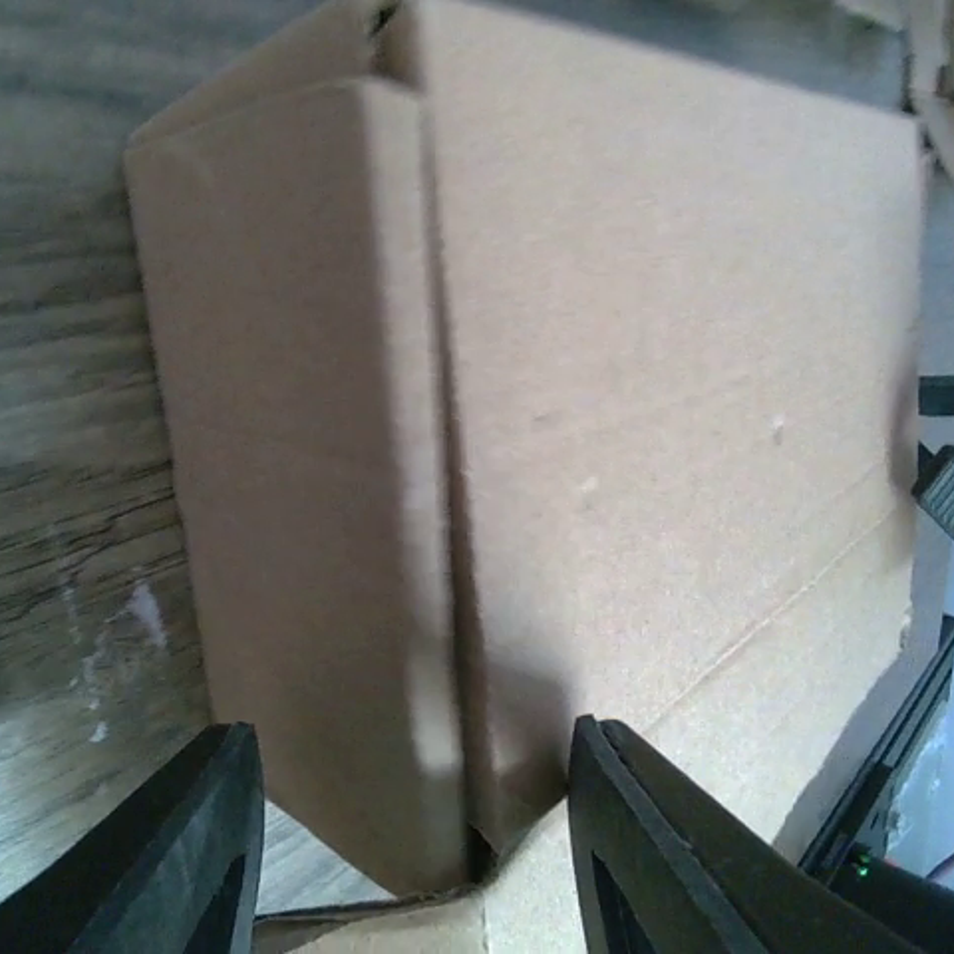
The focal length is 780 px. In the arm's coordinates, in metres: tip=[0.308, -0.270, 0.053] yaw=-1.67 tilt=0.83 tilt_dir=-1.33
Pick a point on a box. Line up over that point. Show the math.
Box: at (533, 307)
Going straight down, the gripper lands at: (416, 767)
Offset right in the image ≈ 0.010 m
Offset up in the image ≈ 0.055 m
Image right, in the arm's axes = (cos(yaw), sin(yaw)) = (cos(-1.67), sin(-1.67)) = (-0.099, -0.995)
Image up, in the arm's axes = (-sin(yaw), cos(yaw)) = (0.995, -0.099)
Move = offset right * image right + offset up * image up = 0.010 * (-0.099, -0.995) + 0.055 * (0.995, -0.099) = (0.054, -0.015) m
Target = tip + move = (0.308, -0.270) + (0.054, -0.015) = (0.362, -0.285) m
Length of the move = sqrt(0.054^2 + (-0.015)^2) = 0.056 m
Lined up already (within 0.02 m)? 0.056 >= 0.02, so no
